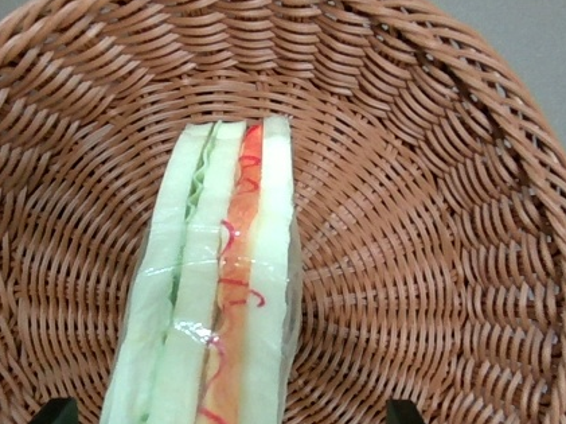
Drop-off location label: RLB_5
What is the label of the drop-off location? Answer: The drop-off location label is RLB_5.
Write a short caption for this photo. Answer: A wrapped sandwich lies in a round woven basket.
Depth to the surface at 313,229, please. In centimetres, please. Answer: Around 24.1 cm
camera to the basket @ 448,181 distance pls
In centimetres, please. Answer: Around 23.8 cm
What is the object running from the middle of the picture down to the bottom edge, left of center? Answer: It is a sandwich in clear plastic wrap.
Distance between the surface at 284,20 and the basket @ 448,181 please
In centimetres, please. Answer: Around 10.0 cm
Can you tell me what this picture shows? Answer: The picture looks down into a brown wicker basket holding a sandwich with white bread and green and orange-red layers in clear wrapping, with two dark gripper tips at the bottom edge.
What's the distance between the sandwich @ 213,326 and the surface at 313,229, in centimetres? Answer: Around 9.6 cm
